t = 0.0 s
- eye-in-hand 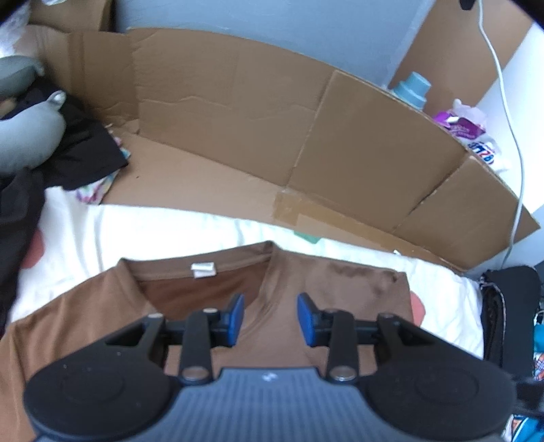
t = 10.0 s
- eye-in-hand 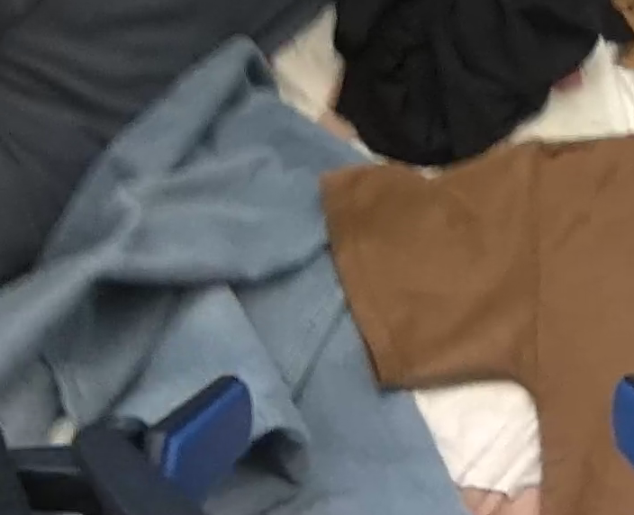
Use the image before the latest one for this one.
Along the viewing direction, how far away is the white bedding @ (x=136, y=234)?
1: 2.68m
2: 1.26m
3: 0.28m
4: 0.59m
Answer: 3
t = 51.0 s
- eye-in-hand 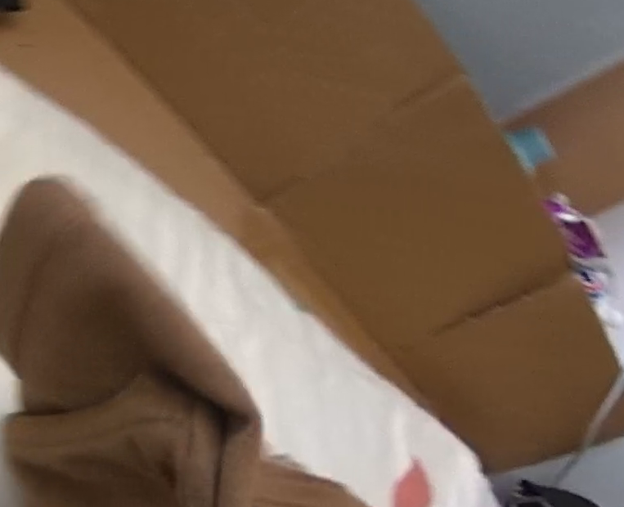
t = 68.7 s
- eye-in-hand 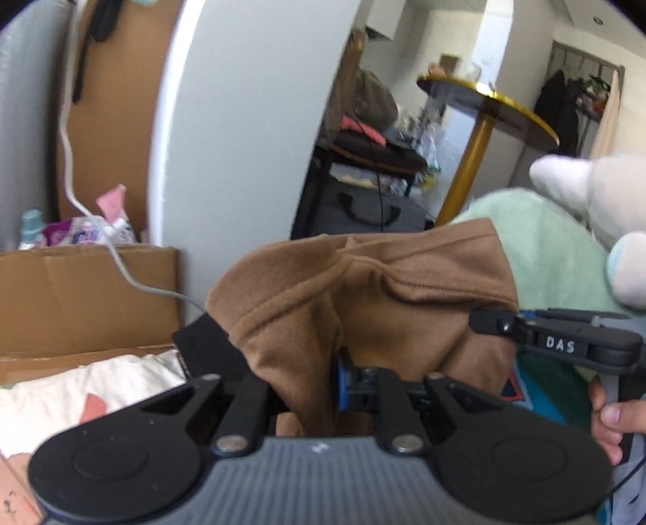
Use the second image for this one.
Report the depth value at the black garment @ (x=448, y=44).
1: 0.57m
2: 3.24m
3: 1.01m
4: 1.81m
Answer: 1
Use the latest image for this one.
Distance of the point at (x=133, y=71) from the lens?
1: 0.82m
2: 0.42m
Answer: 2
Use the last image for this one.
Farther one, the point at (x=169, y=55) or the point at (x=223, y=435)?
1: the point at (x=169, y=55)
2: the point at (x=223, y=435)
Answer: 1
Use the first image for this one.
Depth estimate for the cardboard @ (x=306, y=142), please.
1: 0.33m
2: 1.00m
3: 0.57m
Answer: 1
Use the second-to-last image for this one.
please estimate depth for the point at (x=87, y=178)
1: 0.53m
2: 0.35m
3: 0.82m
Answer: 2
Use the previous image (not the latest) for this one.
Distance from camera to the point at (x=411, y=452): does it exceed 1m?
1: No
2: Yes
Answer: 1
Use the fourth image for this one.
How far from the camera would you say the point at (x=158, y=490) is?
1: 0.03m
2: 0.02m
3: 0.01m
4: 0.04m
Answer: 4
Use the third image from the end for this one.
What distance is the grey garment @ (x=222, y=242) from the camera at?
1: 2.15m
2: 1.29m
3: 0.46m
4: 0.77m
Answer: 3
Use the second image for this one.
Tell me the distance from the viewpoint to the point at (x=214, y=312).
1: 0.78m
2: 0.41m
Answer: 2
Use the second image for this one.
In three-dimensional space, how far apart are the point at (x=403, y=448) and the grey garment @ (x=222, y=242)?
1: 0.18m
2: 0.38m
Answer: 1
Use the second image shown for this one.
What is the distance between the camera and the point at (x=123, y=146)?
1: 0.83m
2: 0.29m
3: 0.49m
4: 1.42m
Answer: 3
